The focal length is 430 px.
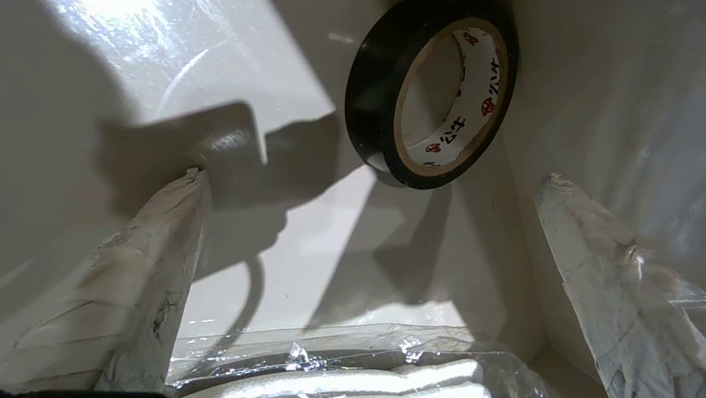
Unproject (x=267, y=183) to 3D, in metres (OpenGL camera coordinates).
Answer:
(-0.028, 0.005, -0.142)

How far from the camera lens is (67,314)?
7.0 cm

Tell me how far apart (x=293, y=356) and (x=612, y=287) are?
0.407ft

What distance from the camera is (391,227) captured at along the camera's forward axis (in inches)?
7.34

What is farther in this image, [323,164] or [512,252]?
[512,252]

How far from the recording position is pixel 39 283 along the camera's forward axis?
11.1 centimetres

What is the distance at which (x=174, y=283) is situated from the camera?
0.091m

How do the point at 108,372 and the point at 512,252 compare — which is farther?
the point at 512,252

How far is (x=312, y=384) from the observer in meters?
0.167

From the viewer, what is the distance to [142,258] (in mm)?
83

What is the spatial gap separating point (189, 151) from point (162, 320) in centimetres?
5.5

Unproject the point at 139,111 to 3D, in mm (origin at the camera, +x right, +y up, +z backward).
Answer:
(-55, 23, -111)

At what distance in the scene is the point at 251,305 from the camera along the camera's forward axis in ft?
0.517

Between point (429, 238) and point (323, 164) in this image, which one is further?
point (429, 238)

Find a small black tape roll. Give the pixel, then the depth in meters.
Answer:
[430, 90], 0.163 meters

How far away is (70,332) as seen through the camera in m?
0.067

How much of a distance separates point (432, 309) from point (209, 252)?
0.137 meters
